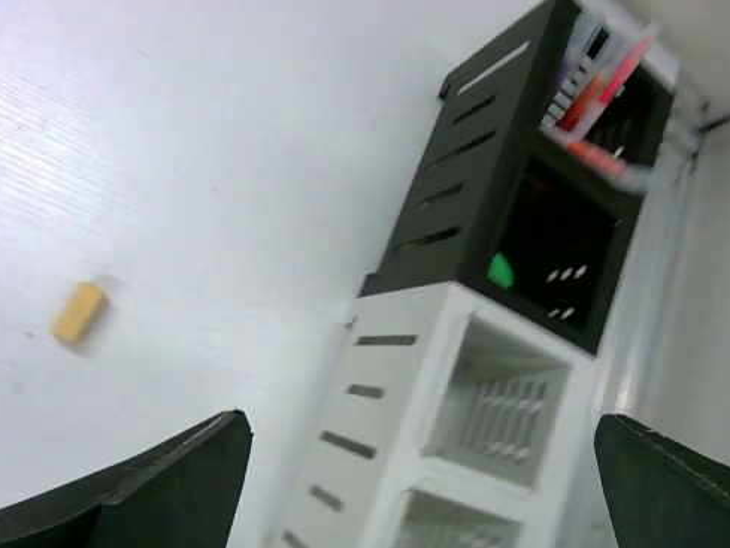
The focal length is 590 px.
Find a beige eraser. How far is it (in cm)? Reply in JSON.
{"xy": [87, 300], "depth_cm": 31.3}
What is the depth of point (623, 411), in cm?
56.3
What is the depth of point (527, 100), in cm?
32.2
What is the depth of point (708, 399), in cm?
54.9
